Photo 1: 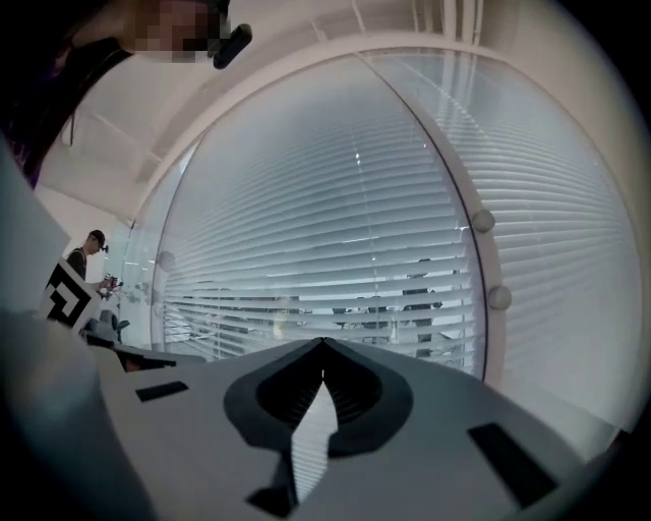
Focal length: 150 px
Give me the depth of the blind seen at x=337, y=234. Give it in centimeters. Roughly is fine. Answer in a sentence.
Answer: In camera coordinates, the blind seen at x=337, y=234 has a depth of 23 cm.
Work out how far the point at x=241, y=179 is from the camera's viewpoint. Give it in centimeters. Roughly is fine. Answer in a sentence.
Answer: The estimated depth of the point at x=241, y=179 from the camera is 37 cm.
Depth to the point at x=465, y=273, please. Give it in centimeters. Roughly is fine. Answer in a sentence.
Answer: By my estimate, the point at x=465, y=273 is 16 cm from the camera.
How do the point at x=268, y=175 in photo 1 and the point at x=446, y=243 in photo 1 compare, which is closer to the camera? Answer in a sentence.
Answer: Comparing the point at x=268, y=175 in photo 1 with the point at x=446, y=243 in photo 1, the nearer to the camera is the point at x=446, y=243 in photo 1.
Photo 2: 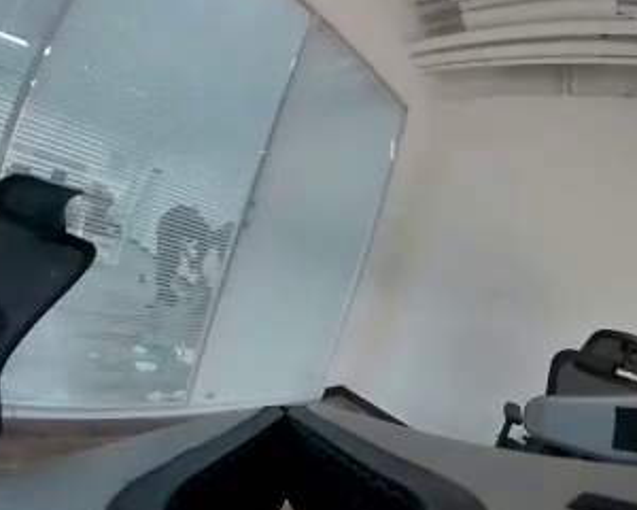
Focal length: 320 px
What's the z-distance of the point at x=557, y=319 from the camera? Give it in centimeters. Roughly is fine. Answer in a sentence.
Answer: The camera is separated from the point at x=557, y=319 by 170 cm.
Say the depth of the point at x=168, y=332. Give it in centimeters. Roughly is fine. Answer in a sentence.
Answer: The point at x=168, y=332 sits 138 cm from the camera.
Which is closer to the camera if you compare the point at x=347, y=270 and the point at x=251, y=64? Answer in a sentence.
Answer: In the comparison between the point at x=347, y=270 and the point at x=251, y=64, the closer to the camera is the point at x=251, y=64.
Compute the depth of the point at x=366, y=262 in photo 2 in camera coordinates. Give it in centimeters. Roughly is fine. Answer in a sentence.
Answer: The distance from the camera to the point at x=366, y=262 in photo 2 is 234 cm.
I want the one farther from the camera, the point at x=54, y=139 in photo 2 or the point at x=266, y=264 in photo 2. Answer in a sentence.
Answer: Out of the point at x=54, y=139 in photo 2 and the point at x=266, y=264 in photo 2, the one further from the camera is the point at x=266, y=264 in photo 2.
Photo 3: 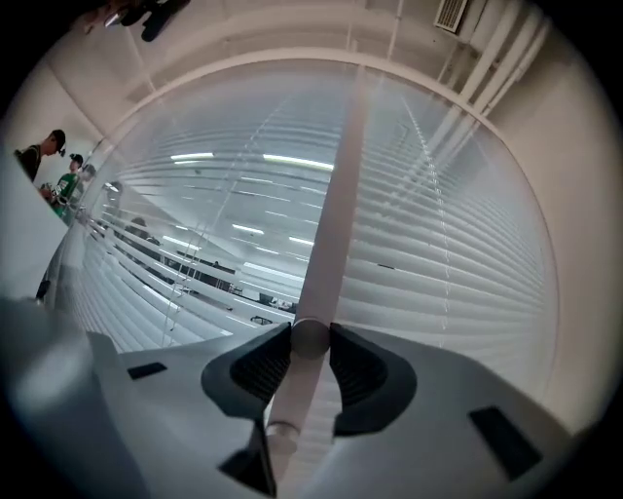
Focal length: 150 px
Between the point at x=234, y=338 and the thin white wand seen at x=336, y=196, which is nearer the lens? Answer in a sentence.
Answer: Of the two, the thin white wand seen at x=336, y=196 and the point at x=234, y=338, the one nearest the camera is the point at x=234, y=338.
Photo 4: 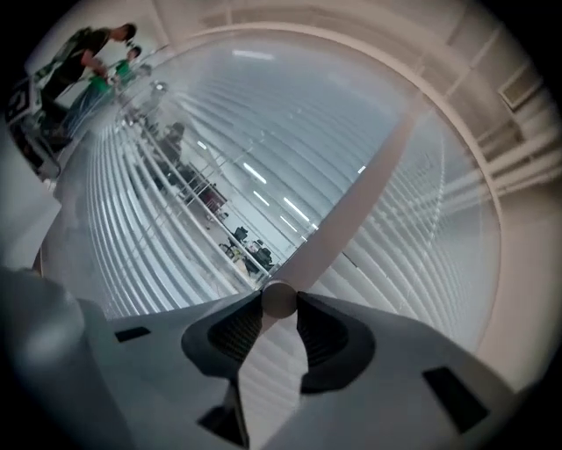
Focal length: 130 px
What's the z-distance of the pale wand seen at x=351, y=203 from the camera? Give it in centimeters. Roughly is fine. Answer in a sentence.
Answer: The camera is separated from the pale wand seen at x=351, y=203 by 13 cm.
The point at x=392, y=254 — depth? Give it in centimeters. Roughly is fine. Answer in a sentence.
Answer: Along the camera's viewing axis, the point at x=392, y=254 is 13 cm out.
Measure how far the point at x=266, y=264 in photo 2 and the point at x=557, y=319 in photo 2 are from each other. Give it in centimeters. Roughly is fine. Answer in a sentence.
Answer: The real-world distance between the point at x=266, y=264 in photo 2 and the point at x=557, y=319 in photo 2 is approximately 174 cm.
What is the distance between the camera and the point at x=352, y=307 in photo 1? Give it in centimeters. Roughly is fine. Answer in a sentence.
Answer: The camera is separated from the point at x=352, y=307 in photo 1 by 20 cm.
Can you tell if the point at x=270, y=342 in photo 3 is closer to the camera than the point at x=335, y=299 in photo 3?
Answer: Yes.
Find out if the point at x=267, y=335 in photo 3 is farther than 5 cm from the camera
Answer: Yes.
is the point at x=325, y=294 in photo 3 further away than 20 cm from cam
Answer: No.
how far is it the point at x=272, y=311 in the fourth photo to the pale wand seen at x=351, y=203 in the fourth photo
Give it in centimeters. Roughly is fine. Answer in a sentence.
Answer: Measured in 3D, the distance from the point at x=272, y=311 in the fourth photo to the pale wand seen at x=351, y=203 in the fourth photo is 13 cm.
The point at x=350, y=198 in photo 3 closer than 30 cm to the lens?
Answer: Yes.
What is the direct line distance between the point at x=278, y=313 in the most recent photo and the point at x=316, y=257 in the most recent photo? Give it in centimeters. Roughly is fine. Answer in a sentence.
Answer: In the real scene, the point at x=278, y=313 in the most recent photo and the point at x=316, y=257 in the most recent photo are separated by 6 cm, point to point.
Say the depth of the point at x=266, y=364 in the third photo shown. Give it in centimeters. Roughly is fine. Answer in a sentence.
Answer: The distance between the lens and the point at x=266, y=364 in the third photo shown is 7 cm.
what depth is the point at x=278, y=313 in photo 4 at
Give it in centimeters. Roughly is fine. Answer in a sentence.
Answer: The camera is separated from the point at x=278, y=313 in photo 4 by 10 cm.
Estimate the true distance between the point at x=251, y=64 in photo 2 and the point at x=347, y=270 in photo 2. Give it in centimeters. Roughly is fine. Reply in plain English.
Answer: Straight-line distance, the point at x=251, y=64 in photo 2 to the point at x=347, y=270 in photo 2: 142 cm.
